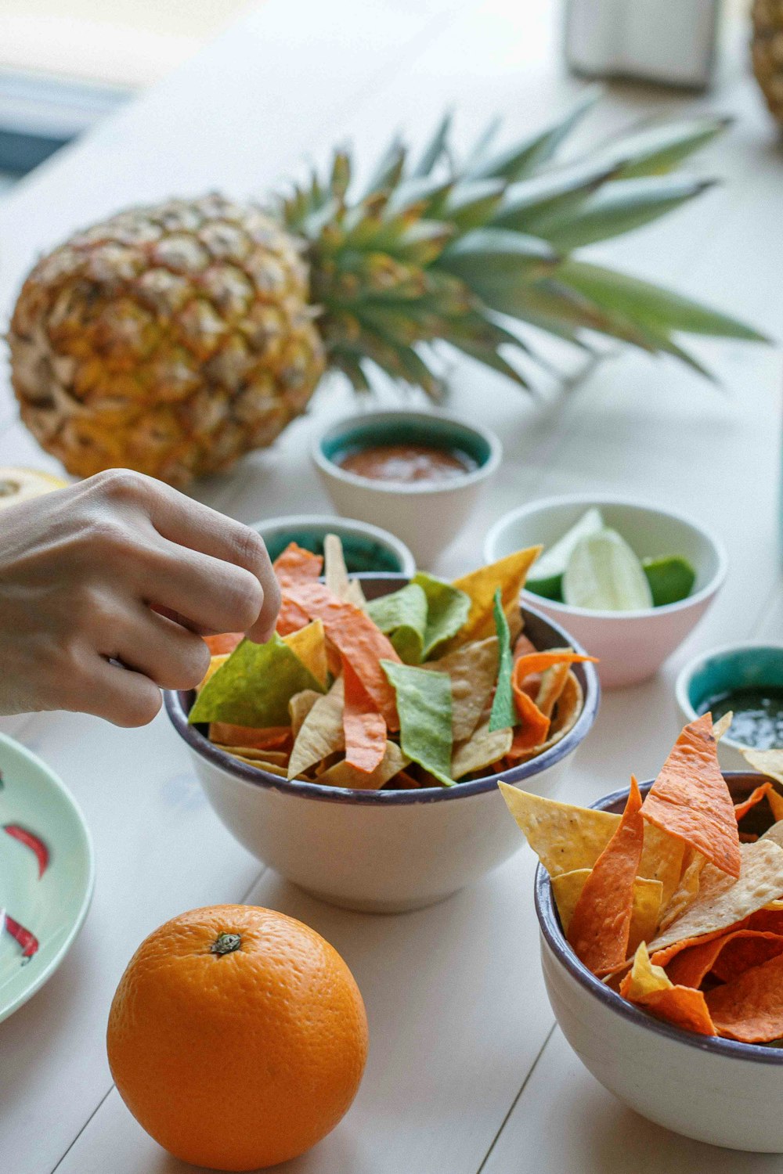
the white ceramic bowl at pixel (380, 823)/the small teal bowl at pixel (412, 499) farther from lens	The small teal bowl.
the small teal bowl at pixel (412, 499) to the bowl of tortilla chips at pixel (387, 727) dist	24 cm.
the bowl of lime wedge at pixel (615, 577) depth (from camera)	82 cm.
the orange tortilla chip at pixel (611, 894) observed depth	59 cm.
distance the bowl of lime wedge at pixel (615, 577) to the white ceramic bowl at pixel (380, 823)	22 cm.
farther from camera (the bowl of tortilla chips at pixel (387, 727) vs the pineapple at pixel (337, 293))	The pineapple.
